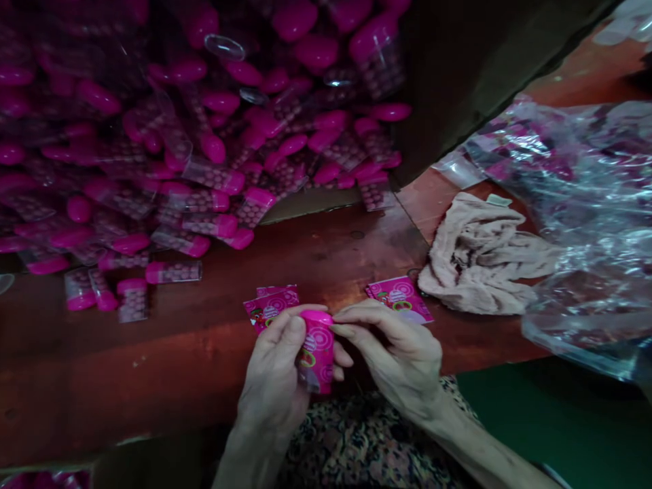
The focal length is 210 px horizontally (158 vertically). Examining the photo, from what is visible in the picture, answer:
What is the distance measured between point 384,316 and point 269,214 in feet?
0.694

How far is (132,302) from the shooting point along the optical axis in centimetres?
22.3

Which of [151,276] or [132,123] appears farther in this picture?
[151,276]

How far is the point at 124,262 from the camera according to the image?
23.3 cm

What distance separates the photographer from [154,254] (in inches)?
10.08

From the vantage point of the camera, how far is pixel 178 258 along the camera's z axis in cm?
25.9

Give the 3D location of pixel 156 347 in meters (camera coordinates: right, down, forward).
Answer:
(-0.201, 0.165, 0.218)

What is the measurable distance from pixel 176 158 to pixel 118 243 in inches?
5.97

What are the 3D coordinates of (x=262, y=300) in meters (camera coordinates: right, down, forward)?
(-0.078, 0.092, 0.254)

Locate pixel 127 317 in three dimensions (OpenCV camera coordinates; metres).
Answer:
(-0.245, 0.122, 0.218)

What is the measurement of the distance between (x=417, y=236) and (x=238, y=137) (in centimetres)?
28.4

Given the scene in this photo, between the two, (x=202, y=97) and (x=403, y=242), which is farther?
(x=403, y=242)

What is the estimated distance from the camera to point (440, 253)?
296 mm

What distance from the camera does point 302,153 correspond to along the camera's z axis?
0.290 metres

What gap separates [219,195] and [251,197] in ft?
0.133

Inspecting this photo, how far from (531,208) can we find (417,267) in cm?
15.5

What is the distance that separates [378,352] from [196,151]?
0.315 meters

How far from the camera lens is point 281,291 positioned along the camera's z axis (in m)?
0.262

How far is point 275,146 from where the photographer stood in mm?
270

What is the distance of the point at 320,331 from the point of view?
180mm

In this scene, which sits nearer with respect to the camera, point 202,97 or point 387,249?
point 202,97
